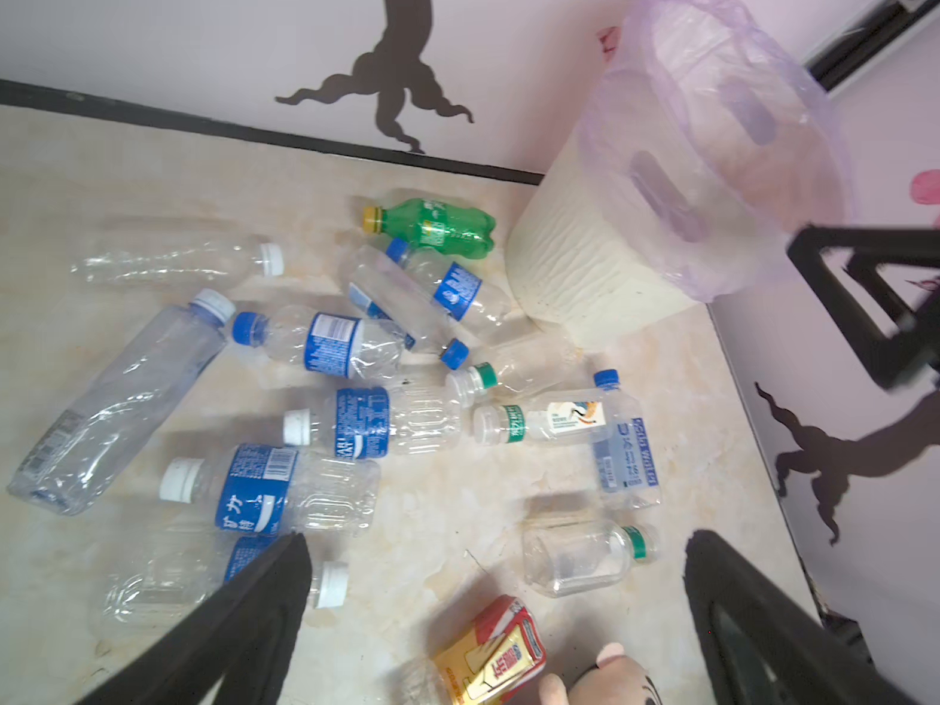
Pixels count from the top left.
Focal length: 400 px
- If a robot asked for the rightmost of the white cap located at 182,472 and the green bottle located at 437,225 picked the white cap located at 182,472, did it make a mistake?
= yes
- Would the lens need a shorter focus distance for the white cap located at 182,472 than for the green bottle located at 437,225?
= yes
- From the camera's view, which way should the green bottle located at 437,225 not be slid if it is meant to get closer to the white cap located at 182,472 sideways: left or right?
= right
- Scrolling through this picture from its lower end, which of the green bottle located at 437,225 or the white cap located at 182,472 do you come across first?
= the white cap
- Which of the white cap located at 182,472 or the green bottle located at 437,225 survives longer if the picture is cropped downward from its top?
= the white cap
